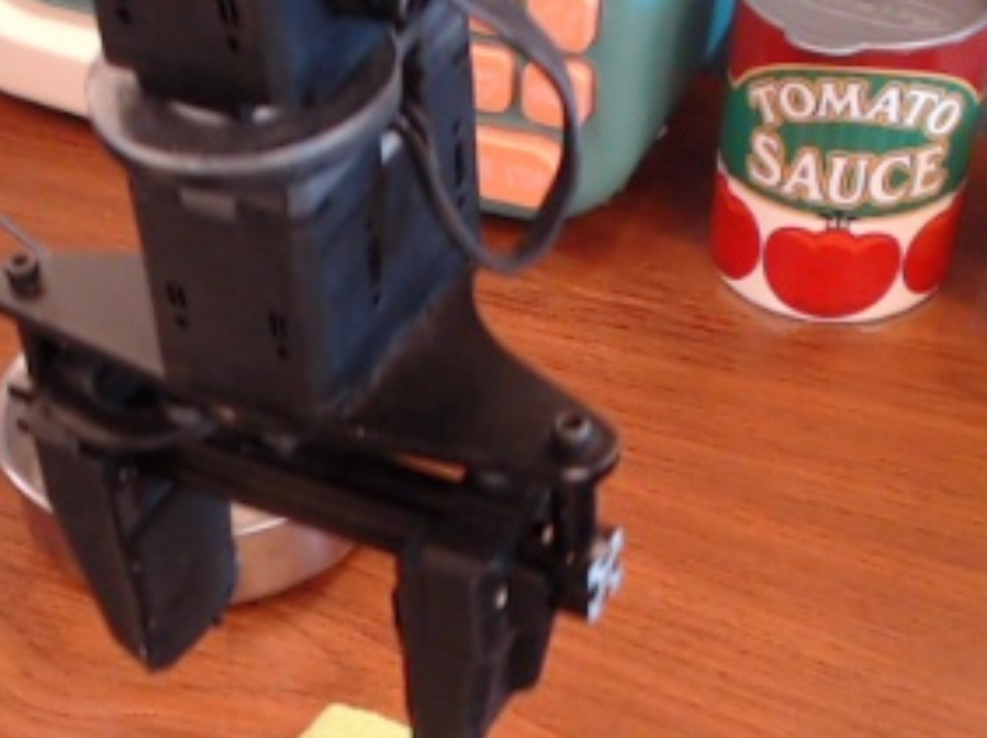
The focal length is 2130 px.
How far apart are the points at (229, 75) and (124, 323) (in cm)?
5.9
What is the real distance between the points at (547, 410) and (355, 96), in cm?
5.1
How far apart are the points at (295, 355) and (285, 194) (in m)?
0.03
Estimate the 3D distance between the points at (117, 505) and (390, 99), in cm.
8.5
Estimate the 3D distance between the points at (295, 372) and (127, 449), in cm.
4.7
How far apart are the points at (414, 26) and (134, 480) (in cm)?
8.6
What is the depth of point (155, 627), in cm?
34.8
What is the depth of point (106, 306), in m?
0.31
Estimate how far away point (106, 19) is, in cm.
26.3
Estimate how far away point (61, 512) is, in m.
0.33
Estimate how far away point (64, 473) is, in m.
0.33
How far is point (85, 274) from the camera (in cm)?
32.0
